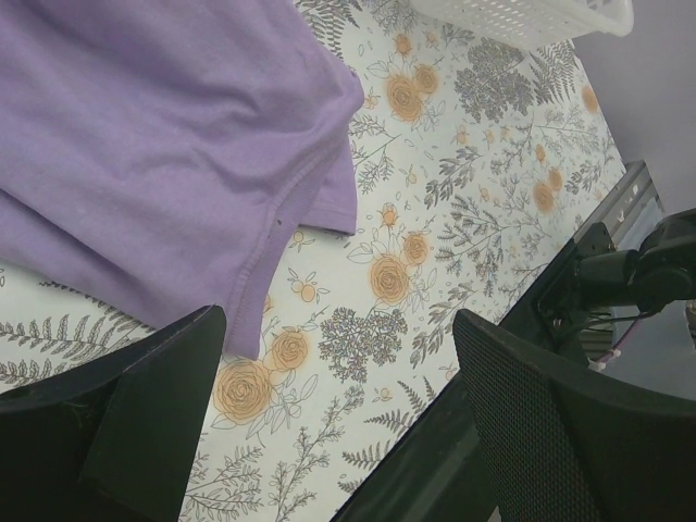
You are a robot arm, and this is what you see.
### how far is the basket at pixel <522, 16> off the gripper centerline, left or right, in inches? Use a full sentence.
To be in line with the basket at pixel <522, 16>, the fingertips should slide 7.1in right.

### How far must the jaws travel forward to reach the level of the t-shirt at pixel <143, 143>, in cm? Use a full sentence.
Along the gripper's pointing direction, the t-shirt at pixel <143, 143> lies ahead of the fingertips by 11.6cm.

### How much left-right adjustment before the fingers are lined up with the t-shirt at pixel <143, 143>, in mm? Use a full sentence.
The left/right gap between the gripper fingers and the t-shirt at pixel <143, 143> measures 107mm left.

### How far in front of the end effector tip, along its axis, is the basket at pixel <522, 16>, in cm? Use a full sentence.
The approach-axis offset between the TCP and the basket at pixel <522, 16> is 37.4cm.

